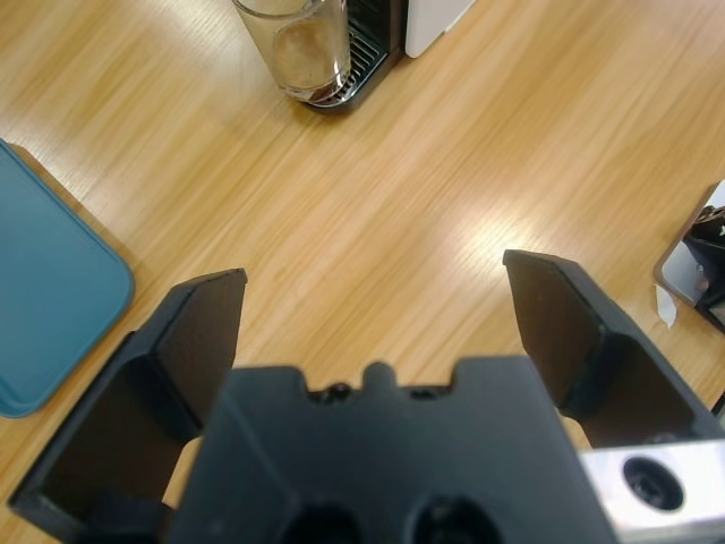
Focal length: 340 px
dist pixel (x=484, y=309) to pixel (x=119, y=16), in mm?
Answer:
Close to 438 millimetres.
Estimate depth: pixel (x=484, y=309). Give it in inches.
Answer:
It's 11.1 inches away.
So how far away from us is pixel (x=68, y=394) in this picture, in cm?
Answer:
Pixel (x=68, y=394) sits about 28.4 centimetres away.
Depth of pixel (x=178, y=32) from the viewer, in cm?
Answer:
Its depth is about 30.7 centimetres.
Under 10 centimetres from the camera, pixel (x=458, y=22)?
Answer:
No.
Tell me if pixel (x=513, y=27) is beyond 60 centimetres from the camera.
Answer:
No.
